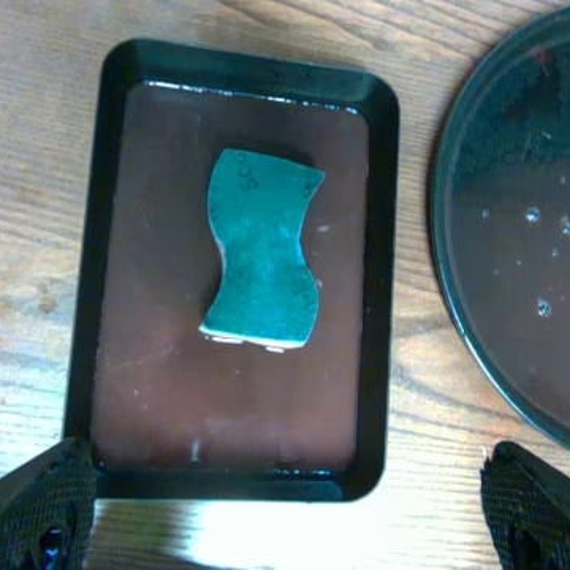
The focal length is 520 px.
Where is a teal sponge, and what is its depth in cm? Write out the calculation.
Location: (263, 244)
Opposite edges: (258, 344), (268, 155)
Apparent size = sqrt((268 - 258)^2 + (344 - 155)^2) = 189 px
Physical size: about 11.7 cm
Depth = focal length * physical size / apparent size = 520 * 11.7 / 189 = 32.2 cm
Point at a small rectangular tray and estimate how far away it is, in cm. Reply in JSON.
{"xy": [92, 238], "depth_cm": 31.1}
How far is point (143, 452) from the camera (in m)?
0.32
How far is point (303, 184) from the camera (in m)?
0.32
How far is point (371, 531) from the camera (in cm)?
34.4
